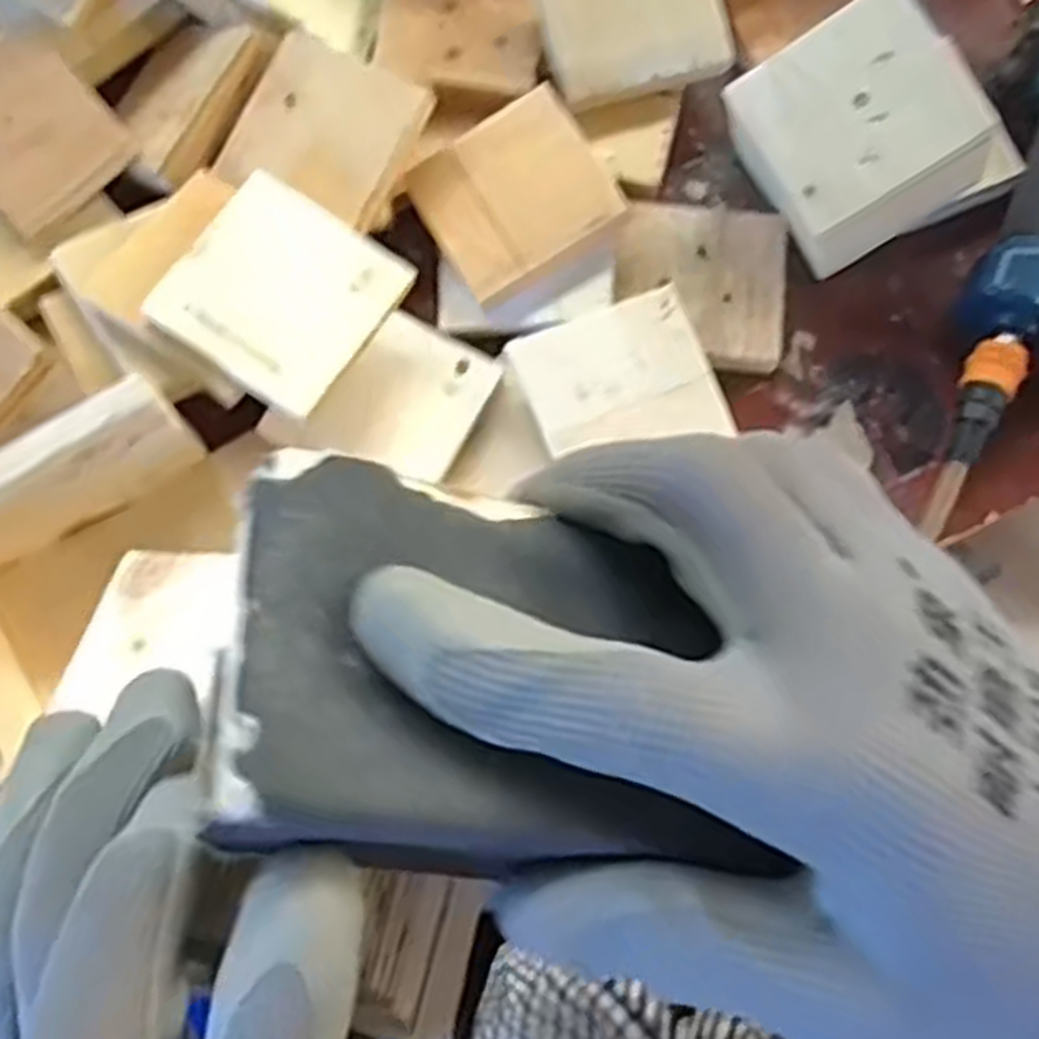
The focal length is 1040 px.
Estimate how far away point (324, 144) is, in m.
0.51
